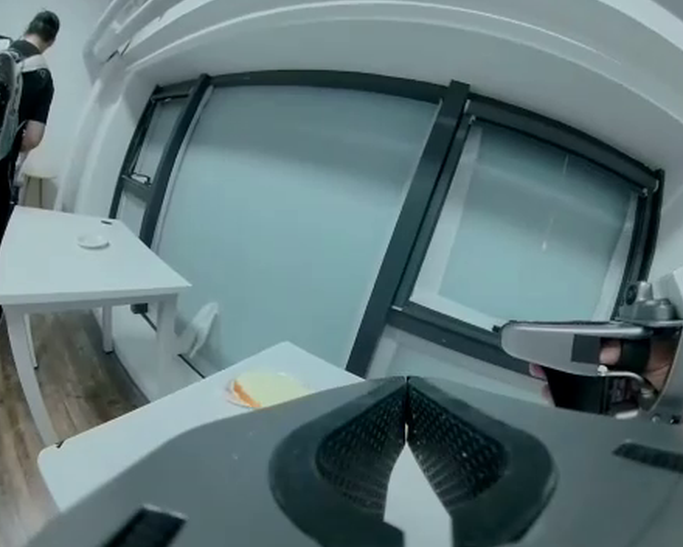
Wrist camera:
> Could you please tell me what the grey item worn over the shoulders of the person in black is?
A backpack
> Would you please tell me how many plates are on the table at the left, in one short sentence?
There is one plate on the table at the left.
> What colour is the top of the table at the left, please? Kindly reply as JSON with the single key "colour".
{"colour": "white"}
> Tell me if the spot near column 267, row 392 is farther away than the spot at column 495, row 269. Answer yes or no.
no
